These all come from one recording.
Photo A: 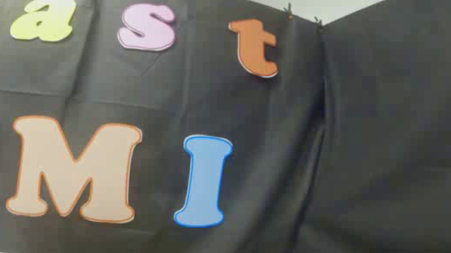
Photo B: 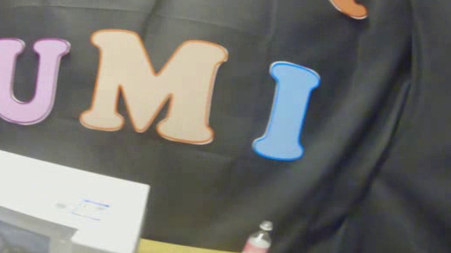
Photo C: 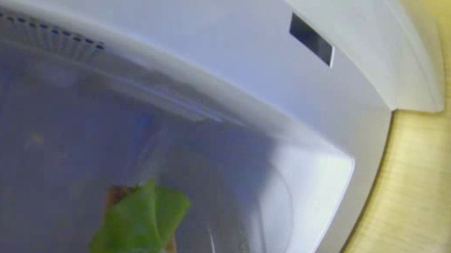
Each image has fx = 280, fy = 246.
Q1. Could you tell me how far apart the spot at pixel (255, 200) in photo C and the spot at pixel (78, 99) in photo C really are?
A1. I get 0.241 meters.

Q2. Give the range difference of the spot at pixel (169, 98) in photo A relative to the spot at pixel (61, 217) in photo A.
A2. About 0.225 meters further away.

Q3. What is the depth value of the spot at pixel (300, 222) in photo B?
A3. It's about 0.867 meters away.

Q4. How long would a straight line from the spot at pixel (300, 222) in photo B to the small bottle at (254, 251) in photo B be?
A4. My estimate is 0.260 meters.

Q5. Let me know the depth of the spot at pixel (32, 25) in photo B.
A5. The spot at pixel (32, 25) in photo B sits about 0.664 meters away.

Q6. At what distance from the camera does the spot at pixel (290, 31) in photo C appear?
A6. The depth is 0.082 meters.

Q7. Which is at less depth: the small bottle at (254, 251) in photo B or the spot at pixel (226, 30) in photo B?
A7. It's the small bottle at (254, 251) in photo B.

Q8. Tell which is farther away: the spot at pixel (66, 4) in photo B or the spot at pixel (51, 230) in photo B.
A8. The spot at pixel (66, 4) in photo B, by depth.

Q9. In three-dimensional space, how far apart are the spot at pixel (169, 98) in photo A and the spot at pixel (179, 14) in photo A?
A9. The distance is about 0.416 meters.

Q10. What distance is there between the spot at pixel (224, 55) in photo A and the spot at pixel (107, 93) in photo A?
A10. Somewhere around 0.449 meters.

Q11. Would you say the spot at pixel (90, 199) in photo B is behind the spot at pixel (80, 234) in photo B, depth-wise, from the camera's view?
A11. yep

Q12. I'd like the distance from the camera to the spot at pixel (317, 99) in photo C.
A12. Looks like 0.094 meters.

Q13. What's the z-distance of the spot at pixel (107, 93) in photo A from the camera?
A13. Depth: 0.783 meters.

